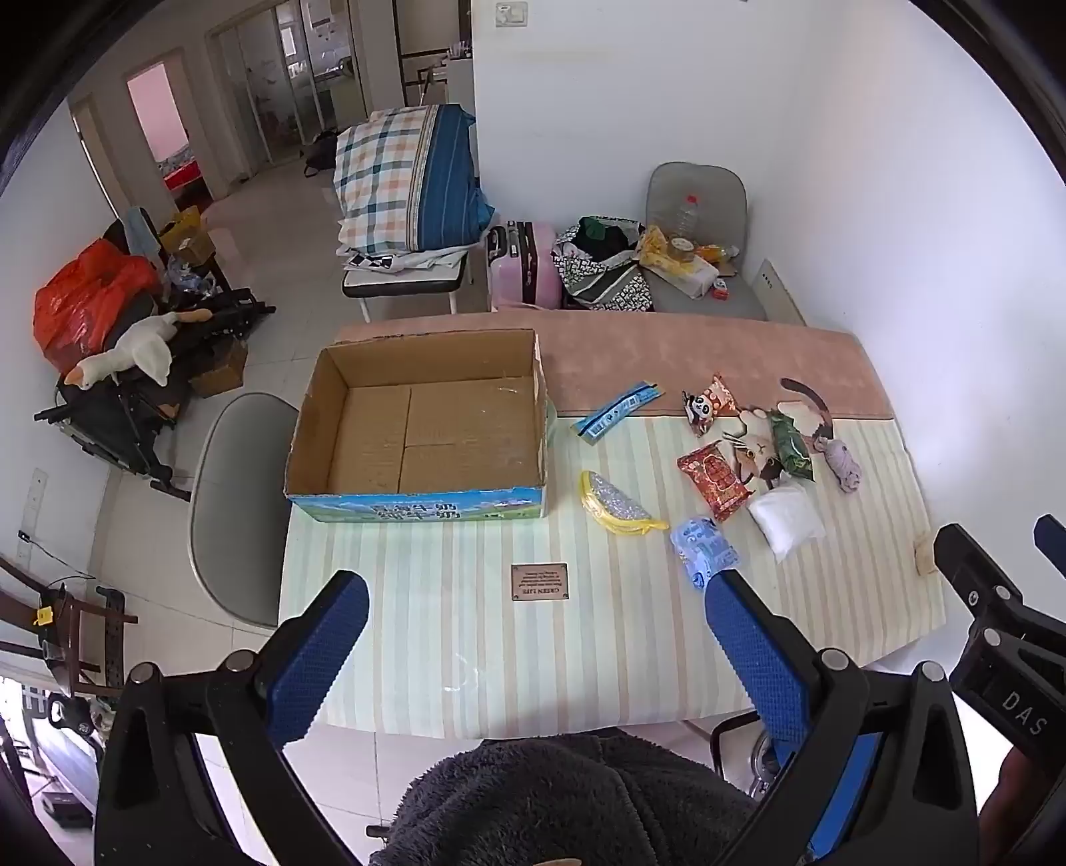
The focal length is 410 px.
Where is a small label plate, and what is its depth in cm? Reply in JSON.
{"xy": [539, 581], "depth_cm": 51.3}
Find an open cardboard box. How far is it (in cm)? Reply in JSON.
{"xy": [426, 426], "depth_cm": 60.9}
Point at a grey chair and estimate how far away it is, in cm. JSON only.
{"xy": [233, 505], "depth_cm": 46.8}
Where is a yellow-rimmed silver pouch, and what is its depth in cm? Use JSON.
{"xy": [615, 511], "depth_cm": 52.5}
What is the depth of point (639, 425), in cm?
62.3
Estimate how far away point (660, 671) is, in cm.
45.8
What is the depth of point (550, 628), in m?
0.485
